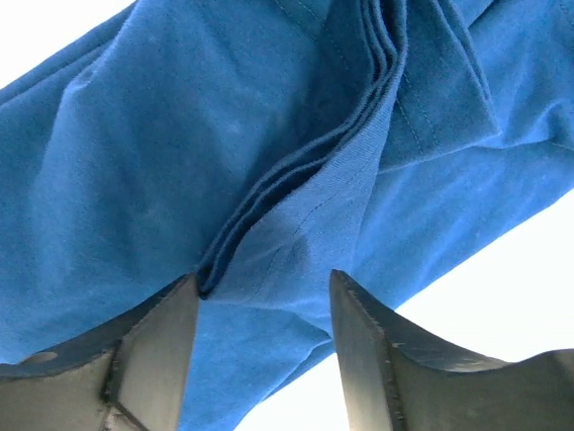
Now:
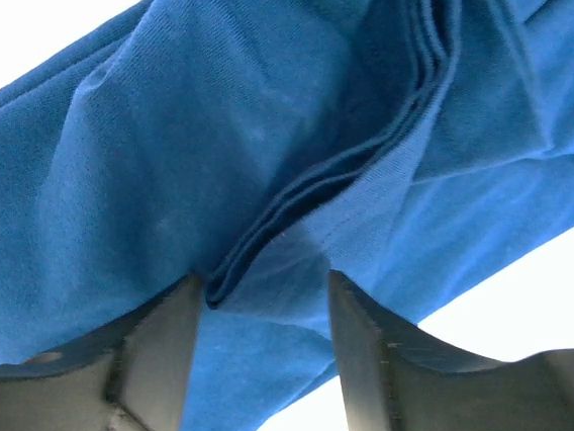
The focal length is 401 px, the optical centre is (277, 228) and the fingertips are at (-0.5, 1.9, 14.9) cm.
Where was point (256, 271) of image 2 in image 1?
[240, 258]
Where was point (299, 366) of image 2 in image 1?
[284, 352]
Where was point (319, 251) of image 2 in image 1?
[297, 237]
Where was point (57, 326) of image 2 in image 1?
[52, 311]
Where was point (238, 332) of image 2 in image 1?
[225, 319]
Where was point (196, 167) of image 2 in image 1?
[179, 160]
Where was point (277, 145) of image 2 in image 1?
[252, 138]
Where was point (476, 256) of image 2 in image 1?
[448, 242]
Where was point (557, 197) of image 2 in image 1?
[520, 185]
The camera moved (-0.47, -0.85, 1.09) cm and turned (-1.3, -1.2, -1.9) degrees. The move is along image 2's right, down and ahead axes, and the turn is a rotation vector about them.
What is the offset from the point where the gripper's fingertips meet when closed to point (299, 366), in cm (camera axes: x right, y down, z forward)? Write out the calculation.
In image 1: (284, 352)
Lens distortion: small
Without the rotation = (284, 352) rotated by (1.3, 1.2, 1.9) degrees = (288, 342)
Disparity in y = 342 - 366 = -24 px
Pixels from centre = 342 - 228 = 114 px
Depth = (focal length * move down - pixels from centre * move ahead) / disparity = (401 * (-0.85) - 114 * 1.09) / (-24) = (-340.85 - 124.26) / (-24) = -465.11 / (-24) = 19.4 cm
Right of the camera = (x - centre x) * depth / focal length = (299 - 277) * 19.4 / 401 = 1.1 cm
Down from the camera = (y - centre y) * depth / focal length = (366 - 228) * 19.4 / 401 = 6.7 cm
Offset = (right, down, depth) - fingertips = (1.1, 6.7, 19.4) - (-0.5, 1.9, 14.9) = (1.6, 4.8, 4.5) cm
Between the fingers? no
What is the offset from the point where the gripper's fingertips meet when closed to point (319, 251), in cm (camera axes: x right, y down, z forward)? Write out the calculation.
In image 1: (297, 237)
Lens distortion: small
Without the rotation = (297, 237) rotated by (1.3, 1.2, 1.9) degrees = (305, 229)
Disparity in y = 229 - 251 = -22 px
Pixels from centre = 229 - 228 = 1 px
Depth = (focal length * move down - pixels from centre * move ahead) / disparity = (401 * (-0.85) - 1 * 1.09) / (-22) = (-340.85 - 1.09) / (-22) = -341.94 / (-22) = 15.5 cm
Right of the camera = (x - centre x) * depth / focal length = (319 - 277) * 15.5 / 401 = 1.6 cm
Down from the camera = (y - centre y) * depth / focal length = (251 - 228) * 15.5 / 401 = 0.9 cm
Offset = (right, down, depth) - fingertips = (1.6, 0.9, 15.5) - (-0.5, 1.9, 14.9) = (2.1, -1.0, 0.6) cm
Between the fingers? maybe
